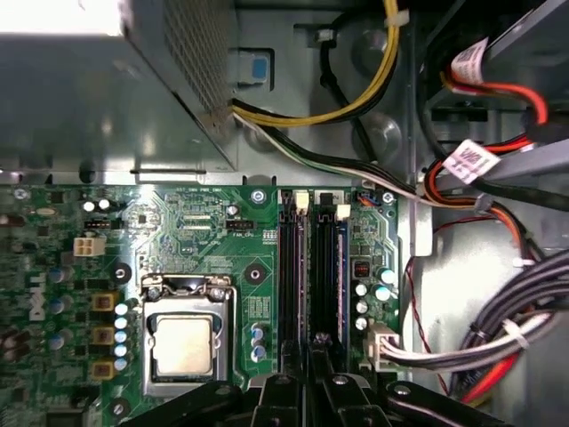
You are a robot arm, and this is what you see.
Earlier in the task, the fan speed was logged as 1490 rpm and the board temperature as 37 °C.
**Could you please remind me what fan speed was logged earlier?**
1490 rpm

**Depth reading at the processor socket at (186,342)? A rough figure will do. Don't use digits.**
One hundred ninety-one millimetres.

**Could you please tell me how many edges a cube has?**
A cube has twelve edges.

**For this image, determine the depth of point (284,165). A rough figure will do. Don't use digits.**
Two hundred nine millimetres.

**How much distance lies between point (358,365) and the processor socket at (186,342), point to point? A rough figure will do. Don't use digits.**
Ninety-three millimetres.

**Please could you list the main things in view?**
Circuit board, processor, memory modules, cables, metal case, black gripper

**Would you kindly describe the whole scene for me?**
The photo looks down into an open metal computer case with a green circuit board inside. Bundles of coloured cables run along the top and right side, and a metal box with a perforated side sits at the upper left. Part of a black gripper reaches in from the bottom edge.

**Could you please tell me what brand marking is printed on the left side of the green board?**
The word "DELL" is printed on it in light lettering.

